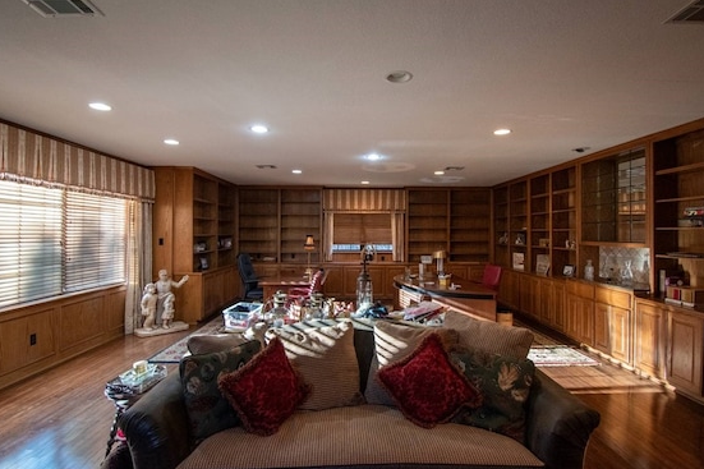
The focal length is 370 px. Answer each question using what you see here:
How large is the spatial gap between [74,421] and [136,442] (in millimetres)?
1813

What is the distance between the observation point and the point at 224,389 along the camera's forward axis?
77.8 inches

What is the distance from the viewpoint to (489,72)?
2336 millimetres

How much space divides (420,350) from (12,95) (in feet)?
11.4

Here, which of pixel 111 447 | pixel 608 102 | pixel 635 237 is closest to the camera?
pixel 111 447

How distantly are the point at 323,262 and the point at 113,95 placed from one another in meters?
5.97

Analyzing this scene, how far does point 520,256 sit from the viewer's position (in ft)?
23.5

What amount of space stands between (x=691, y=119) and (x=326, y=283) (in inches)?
255

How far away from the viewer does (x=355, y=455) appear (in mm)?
1802

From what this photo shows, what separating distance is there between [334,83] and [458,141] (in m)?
2.07

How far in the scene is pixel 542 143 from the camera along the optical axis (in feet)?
13.9

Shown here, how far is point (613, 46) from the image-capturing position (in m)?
2.01

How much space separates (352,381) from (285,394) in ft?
1.43

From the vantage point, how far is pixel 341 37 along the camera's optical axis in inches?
76.1

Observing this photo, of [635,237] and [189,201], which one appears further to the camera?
[189,201]

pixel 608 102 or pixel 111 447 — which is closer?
pixel 111 447

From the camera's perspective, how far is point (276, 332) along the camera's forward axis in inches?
98.2

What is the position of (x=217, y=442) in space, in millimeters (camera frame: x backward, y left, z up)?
(-1882, 669, -1037)

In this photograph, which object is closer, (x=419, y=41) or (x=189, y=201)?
(x=419, y=41)

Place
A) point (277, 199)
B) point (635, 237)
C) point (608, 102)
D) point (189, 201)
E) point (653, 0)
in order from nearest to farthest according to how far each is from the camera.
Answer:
point (653, 0)
point (608, 102)
point (635, 237)
point (189, 201)
point (277, 199)

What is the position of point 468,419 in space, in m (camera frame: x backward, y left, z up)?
(-2.07, -0.64, -1.01)

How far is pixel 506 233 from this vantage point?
7847mm

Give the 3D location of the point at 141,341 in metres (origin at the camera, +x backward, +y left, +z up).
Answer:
(-5.07, 2.84, -1.44)
